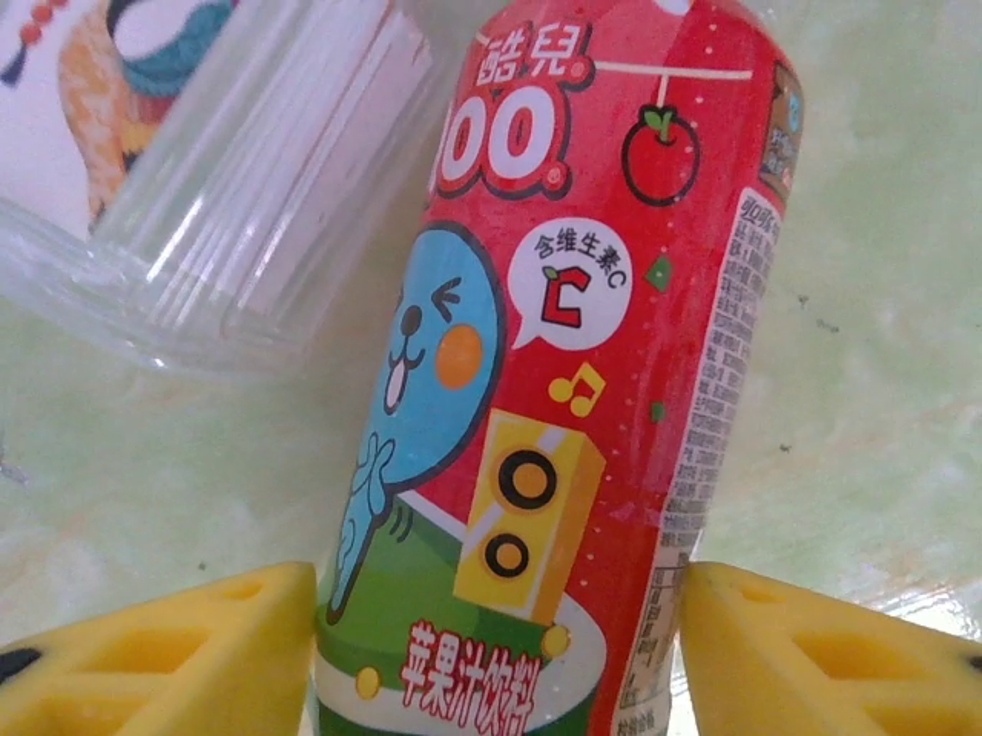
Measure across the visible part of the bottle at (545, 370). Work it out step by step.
Real size ≈ 5.0 cm
Edges: (389, 335), (733, 414)
Size in the image = √((733 - 389)² + (414 - 335)²) = 353 px
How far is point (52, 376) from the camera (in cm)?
13.9
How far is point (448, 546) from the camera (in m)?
0.075
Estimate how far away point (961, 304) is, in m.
0.140
